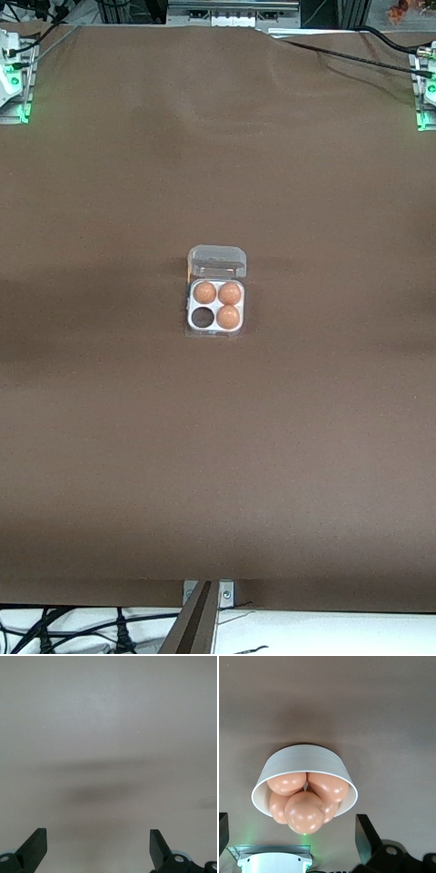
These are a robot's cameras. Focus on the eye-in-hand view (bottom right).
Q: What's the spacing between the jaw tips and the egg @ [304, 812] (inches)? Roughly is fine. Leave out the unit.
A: 2
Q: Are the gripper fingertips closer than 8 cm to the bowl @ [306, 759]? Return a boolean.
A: True
